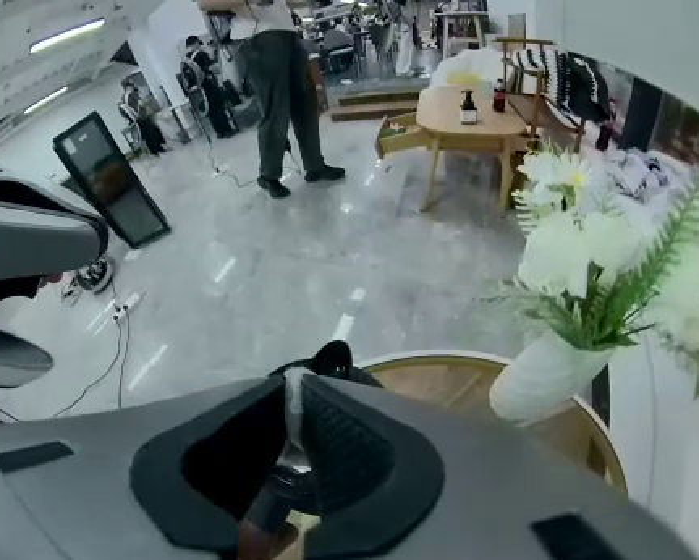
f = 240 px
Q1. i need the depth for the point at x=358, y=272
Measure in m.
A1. about 1.120 m

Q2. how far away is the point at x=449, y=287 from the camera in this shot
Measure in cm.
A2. about 101.1 cm

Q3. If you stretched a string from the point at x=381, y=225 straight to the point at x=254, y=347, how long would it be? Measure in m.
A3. about 0.869 m

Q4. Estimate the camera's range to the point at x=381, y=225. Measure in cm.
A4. about 129.9 cm

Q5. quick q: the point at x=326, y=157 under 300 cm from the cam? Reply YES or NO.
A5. YES

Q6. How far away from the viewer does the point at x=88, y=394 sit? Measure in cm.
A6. about 78.4 cm

